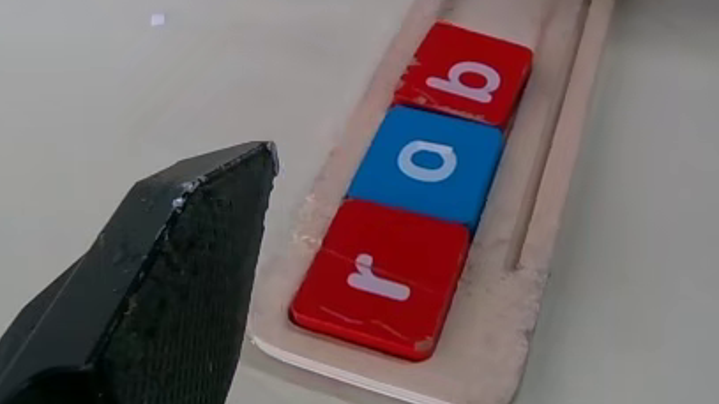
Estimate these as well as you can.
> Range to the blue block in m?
0.171 m.
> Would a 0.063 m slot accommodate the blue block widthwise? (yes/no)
Yes.
